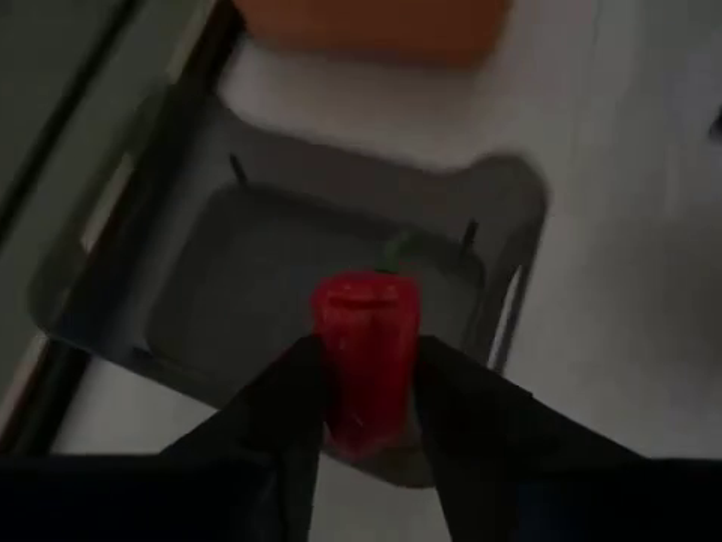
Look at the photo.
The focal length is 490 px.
> State the distance between the gripper fingertips and the dark grey basket at (298,286). (in inches) Just the number.
7.2
